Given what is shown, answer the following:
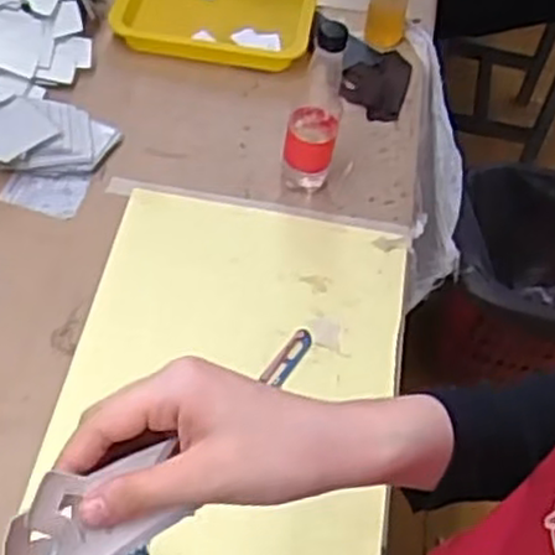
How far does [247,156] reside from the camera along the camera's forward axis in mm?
1011

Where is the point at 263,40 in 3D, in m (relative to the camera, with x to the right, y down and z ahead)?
(-0.018, -0.303, 1.099)

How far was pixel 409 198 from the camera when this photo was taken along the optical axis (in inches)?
39.33

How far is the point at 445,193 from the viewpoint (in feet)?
4.07

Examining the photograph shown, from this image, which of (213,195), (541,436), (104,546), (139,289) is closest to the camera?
(104,546)

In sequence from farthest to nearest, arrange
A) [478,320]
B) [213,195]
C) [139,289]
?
[478,320] > [213,195] > [139,289]

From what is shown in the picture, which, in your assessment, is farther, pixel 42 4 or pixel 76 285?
pixel 42 4

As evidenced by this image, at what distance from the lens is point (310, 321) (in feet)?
2.92

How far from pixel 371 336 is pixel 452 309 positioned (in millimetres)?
681

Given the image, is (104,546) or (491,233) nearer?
(104,546)

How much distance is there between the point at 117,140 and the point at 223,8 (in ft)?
1.01

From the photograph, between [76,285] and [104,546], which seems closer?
[104,546]

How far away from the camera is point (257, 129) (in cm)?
102.7

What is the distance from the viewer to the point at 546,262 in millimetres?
1621

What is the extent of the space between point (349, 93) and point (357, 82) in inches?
0.95

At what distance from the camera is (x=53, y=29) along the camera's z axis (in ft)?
3.36

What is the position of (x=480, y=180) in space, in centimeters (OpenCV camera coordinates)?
(35.9, -17.3, 154.6)

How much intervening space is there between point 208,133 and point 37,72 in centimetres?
21.7

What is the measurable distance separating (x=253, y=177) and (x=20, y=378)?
344 millimetres

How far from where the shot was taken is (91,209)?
3.122 feet

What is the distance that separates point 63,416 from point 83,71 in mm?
454

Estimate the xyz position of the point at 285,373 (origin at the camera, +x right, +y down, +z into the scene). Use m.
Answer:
(0.008, 0.093, 0.851)

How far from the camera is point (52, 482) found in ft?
1.19
